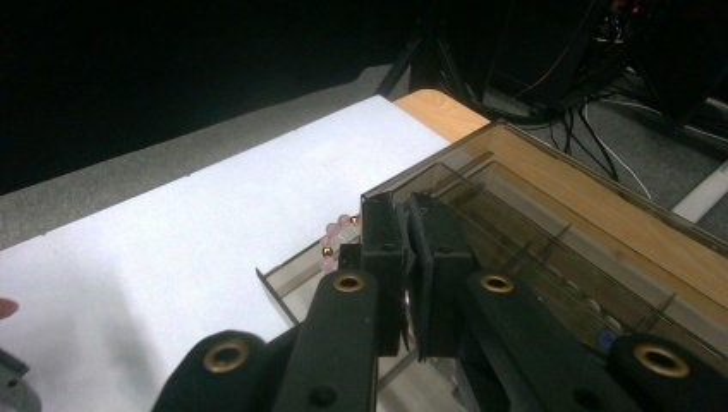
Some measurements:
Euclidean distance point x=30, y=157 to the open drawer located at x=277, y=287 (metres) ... 1.36
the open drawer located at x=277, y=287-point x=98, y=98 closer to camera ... open drawer located at x=277, y=287
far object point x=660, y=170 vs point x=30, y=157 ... point x=660, y=170
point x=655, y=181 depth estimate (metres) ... 1.34
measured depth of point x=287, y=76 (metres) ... 1.42
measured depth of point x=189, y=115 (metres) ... 1.31
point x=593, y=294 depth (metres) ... 0.25
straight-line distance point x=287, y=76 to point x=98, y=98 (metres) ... 0.62
